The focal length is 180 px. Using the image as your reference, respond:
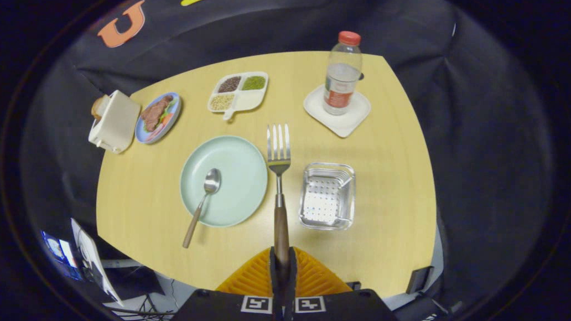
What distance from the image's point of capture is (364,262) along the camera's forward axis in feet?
0.84

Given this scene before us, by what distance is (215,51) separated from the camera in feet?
1.80

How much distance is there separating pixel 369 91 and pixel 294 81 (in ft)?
0.69

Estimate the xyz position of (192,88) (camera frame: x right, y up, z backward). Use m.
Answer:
(-0.323, 0.294, -0.512)

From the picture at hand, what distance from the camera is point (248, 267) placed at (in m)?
0.10

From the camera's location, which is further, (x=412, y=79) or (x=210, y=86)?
(x=412, y=79)

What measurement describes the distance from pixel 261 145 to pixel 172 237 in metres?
0.33

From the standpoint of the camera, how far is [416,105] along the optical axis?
2.389ft

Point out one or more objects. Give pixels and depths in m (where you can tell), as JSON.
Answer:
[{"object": "fork", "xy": [278, 155]}, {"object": "wire cutlery holder", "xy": [328, 195]}, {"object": "counter", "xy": [384, 233], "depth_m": 0.274}, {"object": "plate", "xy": [240, 162], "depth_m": 0.366}, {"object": "spoon", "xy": [203, 201], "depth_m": 0.330}]

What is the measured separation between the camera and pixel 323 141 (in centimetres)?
36.6

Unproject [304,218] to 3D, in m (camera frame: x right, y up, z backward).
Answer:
(0.034, -0.119, -0.302)

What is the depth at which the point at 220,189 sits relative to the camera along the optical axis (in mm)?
355

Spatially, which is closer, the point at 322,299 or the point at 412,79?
the point at 322,299

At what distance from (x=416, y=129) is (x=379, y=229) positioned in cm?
29.4

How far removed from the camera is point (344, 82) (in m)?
0.27

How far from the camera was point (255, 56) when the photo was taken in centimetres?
54.2

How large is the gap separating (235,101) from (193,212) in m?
0.32

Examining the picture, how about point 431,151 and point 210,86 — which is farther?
point 431,151
